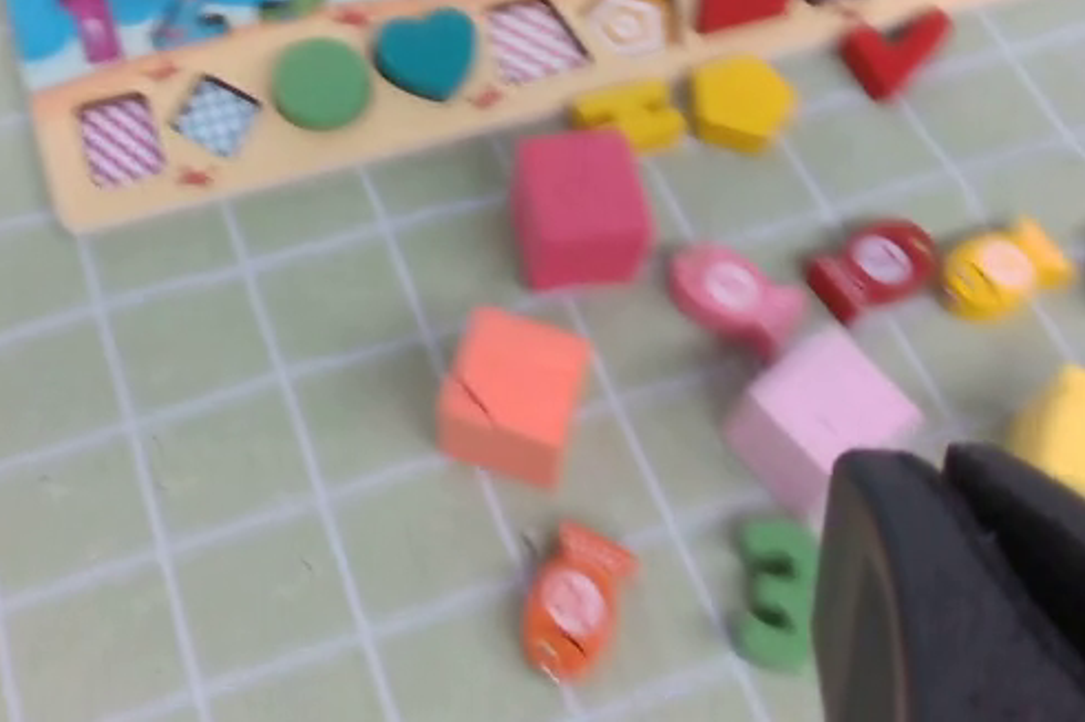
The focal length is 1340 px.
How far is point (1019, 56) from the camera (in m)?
0.503
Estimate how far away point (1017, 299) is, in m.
0.438
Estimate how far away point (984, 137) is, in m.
0.483
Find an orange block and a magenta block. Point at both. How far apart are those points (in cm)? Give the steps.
Orange block: at (509, 400), depth ≈ 37.9 cm
Magenta block: at (582, 215), depth ≈ 42.0 cm
Difference in the image plane ≈ 5.8 cm
Depth difference = 42.0 - 37.9 = 4.1 cm
Distance = √(difference in the image plane² + depth difference²) = √(5.8² + 4.1²) = 7.1 cm
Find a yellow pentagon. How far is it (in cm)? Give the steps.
Location: (743, 102)
Edge pixels: (692, 104), (794, 104)
Span in pixels = 794 - 692 = 102 px
True span ≈ 3.6 cm
Depth = focal length · true span / span in pixels = 1340 · 3.6 / 102 = 47.3 cm
